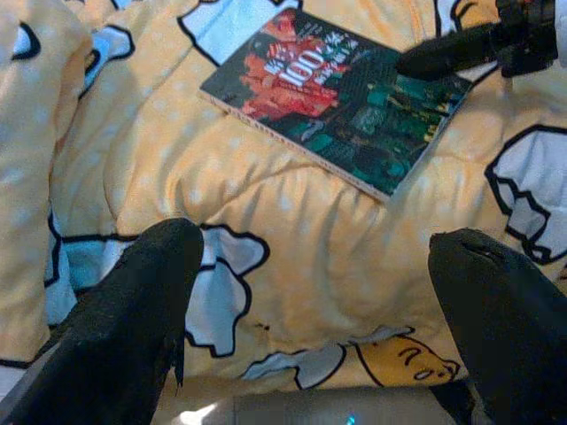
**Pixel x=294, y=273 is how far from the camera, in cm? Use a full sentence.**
The z-distance from the camera to pixel x=294, y=273 is 31.9cm.

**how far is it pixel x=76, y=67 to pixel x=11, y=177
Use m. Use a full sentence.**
From pixel x=76, y=67 to pixel x=11, y=177 it is 0.126m.

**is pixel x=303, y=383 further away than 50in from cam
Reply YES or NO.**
NO

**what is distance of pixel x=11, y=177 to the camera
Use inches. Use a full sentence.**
The distance between the lens and pixel x=11, y=177 is 8.9in.

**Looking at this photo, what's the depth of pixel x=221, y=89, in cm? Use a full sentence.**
The distance between the lens and pixel x=221, y=89 is 33.5cm.

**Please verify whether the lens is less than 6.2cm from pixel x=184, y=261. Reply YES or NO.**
NO

